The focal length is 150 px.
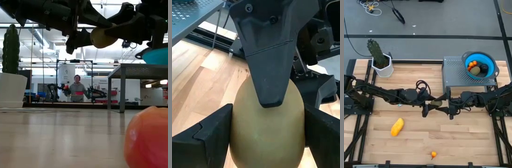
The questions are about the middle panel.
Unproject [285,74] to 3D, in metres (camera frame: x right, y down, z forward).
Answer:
(0.016, -0.005, 0.081)

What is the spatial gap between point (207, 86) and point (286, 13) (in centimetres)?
31.2

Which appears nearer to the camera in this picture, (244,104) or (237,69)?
(244,104)

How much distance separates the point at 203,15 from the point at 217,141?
28.3 centimetres

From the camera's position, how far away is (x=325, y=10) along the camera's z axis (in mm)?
141

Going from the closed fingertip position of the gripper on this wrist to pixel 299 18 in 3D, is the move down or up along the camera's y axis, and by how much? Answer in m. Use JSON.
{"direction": "up", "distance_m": 0.062}

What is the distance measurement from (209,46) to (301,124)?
47.6cm

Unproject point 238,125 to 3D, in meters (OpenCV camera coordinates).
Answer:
(-0.011, 0.024, 0.088)

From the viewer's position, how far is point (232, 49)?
49.4 centimetres

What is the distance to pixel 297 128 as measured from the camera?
0.281ft

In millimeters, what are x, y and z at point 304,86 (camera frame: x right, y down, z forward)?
(49, 2, 152)

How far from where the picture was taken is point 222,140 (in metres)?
0.080

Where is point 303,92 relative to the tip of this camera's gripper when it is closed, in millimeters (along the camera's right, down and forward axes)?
(37, -11, 34)

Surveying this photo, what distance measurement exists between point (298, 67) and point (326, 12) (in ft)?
0.189

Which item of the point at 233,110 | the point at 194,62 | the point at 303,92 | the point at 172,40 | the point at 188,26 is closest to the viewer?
the point at 233,110

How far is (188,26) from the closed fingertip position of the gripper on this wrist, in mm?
204

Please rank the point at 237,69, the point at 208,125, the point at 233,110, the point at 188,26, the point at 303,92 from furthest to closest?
1. the point at 237,69
2. the point at 188,26
3. the point at 303,92
4. the point at 233,110
5. the point at 208,125

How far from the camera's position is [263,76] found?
0.085m

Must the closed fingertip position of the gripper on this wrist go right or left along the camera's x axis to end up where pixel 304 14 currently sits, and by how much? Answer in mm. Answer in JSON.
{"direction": "right", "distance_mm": 24}

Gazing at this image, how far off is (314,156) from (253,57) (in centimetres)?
6.8

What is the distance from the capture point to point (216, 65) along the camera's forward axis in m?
0.443

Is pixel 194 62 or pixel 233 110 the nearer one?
pixel 233 110

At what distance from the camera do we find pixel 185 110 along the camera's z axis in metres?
0.299

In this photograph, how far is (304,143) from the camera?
0.094 metres

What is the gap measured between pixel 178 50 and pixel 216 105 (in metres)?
0.225

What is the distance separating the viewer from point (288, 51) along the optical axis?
0.277 ft
